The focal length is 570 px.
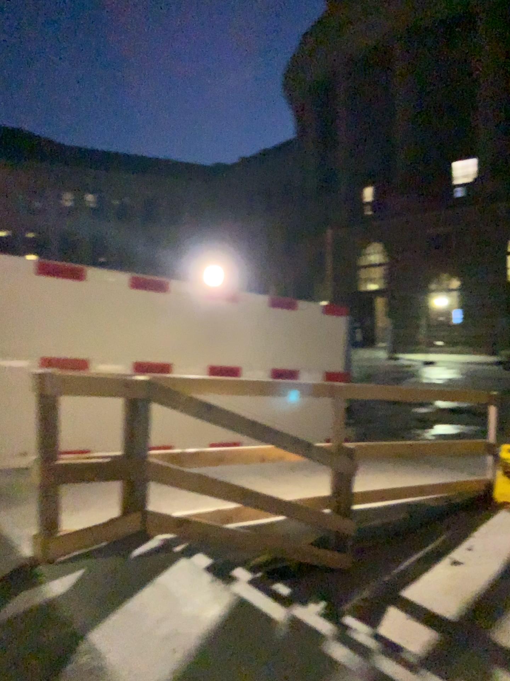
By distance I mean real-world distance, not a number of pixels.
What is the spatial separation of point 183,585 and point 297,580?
5.56 feet

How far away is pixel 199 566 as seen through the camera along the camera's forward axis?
3.13 metres

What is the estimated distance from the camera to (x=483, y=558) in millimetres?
4801

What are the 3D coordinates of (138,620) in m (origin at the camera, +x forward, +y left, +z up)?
(2.55, 0.52, -1.28)

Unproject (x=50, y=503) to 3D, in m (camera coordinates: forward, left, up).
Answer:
(3.30, 1.17, -0.98)

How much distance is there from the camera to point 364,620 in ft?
12.8

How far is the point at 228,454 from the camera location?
14.1 ft

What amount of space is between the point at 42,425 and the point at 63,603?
960 mm

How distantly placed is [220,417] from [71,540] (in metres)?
1.21

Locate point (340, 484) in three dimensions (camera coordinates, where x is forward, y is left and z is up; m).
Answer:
(4.79, -0.72, -1.27)

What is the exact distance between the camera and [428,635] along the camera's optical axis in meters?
3.74

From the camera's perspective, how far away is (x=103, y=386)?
350cm

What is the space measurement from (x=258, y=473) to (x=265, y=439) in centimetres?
38

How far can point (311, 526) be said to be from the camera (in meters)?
4.69

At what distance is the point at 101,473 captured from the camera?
3504 mm

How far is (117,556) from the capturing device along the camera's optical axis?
10.6ft
